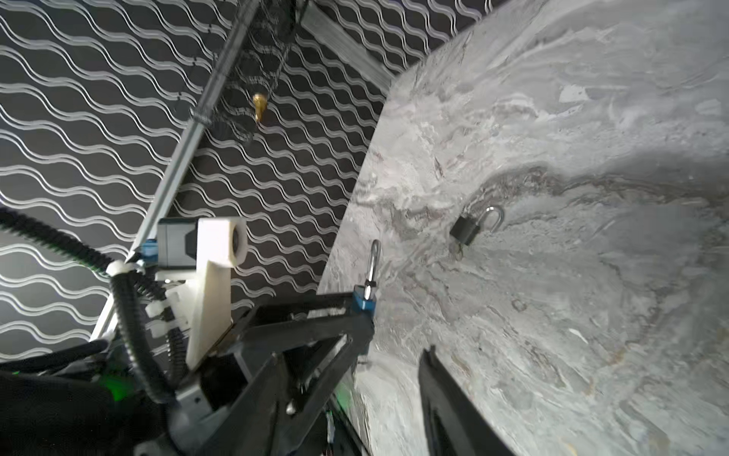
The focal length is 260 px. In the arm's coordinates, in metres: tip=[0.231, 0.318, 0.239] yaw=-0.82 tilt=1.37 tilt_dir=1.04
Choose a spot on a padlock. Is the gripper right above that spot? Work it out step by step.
Padlock: at (464, 230)
Where the gripper would land: (593, 420)
Gap right in the picture ≈ -0.031 m
Gap up in the picture ≈ 0.193 m
Picture right, in the arm's axes = (cos(yaw), sin(yaw)) = (cos(-0.82), sin(-0.82)) = (0.682, -0.731)
Picture up, in the arm's axes = (-sin(yaw), cos(yaw)) = (0.731, 0.682)
Move = gap right · picture right + gap up · picture up = -0.031 · (0.682, -0.731) + 0.193 · (0.731, 0.682) = (0.120, 0.154) m
New position = tip + move = (0.231, 0.318) + (0.120, 0.154) = (0.351, 0.472) m
Distance to move = √(0.120² + 0.154²) = 0.195 m
Lined up (within 0.02 m)? 0.195 ≥ 0.02, so no
